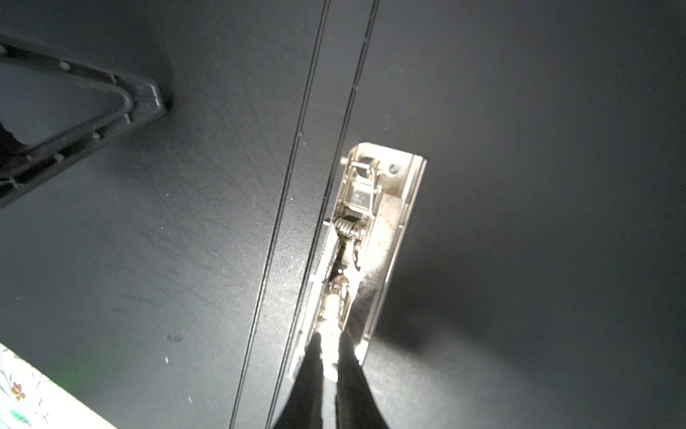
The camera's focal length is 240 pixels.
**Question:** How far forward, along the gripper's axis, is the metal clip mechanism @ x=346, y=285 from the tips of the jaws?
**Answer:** approx. 2 centimeters

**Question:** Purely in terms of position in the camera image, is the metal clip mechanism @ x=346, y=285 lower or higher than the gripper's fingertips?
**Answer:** higher

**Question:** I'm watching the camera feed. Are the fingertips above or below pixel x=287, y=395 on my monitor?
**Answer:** above

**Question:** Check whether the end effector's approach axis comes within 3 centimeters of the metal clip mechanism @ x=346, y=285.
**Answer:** yes

